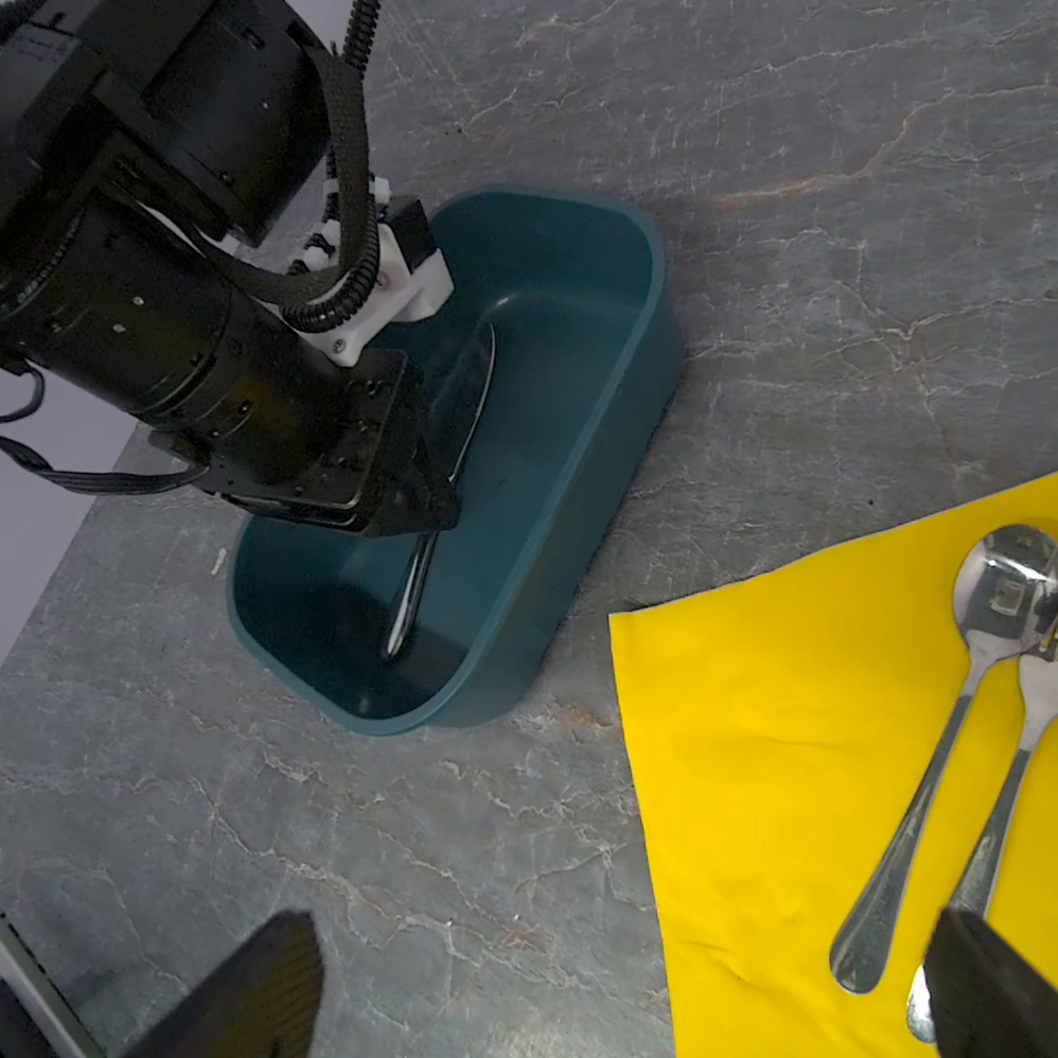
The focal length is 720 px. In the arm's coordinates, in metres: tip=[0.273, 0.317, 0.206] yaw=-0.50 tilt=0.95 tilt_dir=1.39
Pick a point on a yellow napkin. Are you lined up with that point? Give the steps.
Yellow napkin: at (804, 812)
Where the gripper would land if lowered vertically: (829, 902)
Offset right in the picture ≈ -0.006 m
Offset up in the picture ≈ 0.028 m
Picture right, in the arm's axes = (cos(yaw), sin(yaw)) = (cos(-0.50), sin(-0.50)) = (0.878, -0.479)
Picture up, in the arm's axes = (-sin(yaw), cos(yaw)) = (0.479, 0.878)
Move = offset right · picture right + offset up · picture up = -0.006 · (0.878, -0.479) + 0.028 · (0.479, 0.878) = (0.008, 0.027) m
New position = tip + move = (0.273, 0.317) + (0.008, 0.027) = (0.281, 0.344) m
Distance to move = √(0.008² + 0.027²) = 0.028 m
Lined up (within 0.02 m)? 0.028 ≥ 0.02, so no
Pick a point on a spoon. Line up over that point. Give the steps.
Spoon: at (941, 770)
Where the gripper would land if lowered vertically: (829, 902)
Offset right in the picture ≈ 0.044 m
Offset up in the picture ≈ 0.040 m
Picture right, in the arm's axes = (cos(yaw), sin(yaw)) = (cos(-0.50), sin(-0.50)) = (0.878, -0.479)
Picture up, in the arm's axes = (-sin(yaw), cos(yaw)) = (0.479, 0.878)
Move = offset right · picture right + offset up · picture up = 0.044 · (0.878, -0.479) + 0.040 · (0.479, 0.878) = (0.058, 0.014) m
New position = tip + move = (0.273, 0.317) + (0.058, 0.014) = (0.331, 0.331) m
Distance to move = √(0.058² + 0.014²) = 0.060 m
Lined up before the move (within 0.02 m)? 0.060 ≥ 0.02, so no
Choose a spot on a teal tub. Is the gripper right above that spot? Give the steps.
Teal tub: at (616, 459)
Where the gripper would land if lowered vertically: (829, 902)
Offset right in the picture ≈ -0.064 m
Offset up in the picture ≈ 0.163 m
Picture right, in the arm's axes = (cos(yaw), sin(yaw)) = (cos(-0.50), sin(-0.50)) = (0.878, -0.479)
Picture up, in the arm's axes = (-sin(yaw), cos(yaw)) = (0.479, 0.878)
Move = offset right · picture right + offset up · picture up = -0.064 · (0.878, -0.479) + 0.163 · (0.479, 0.878) = (0.022, 0.174) m
New position = tip + move = (0.273, 0.317) + (0.022, 0.174) = (0.295, 0.491) m
Distance to move = √(0.022² + 0.174²) = 0.175 m
Lined up (within 0.02 m)? 0.175 ≥ 0.02, so no
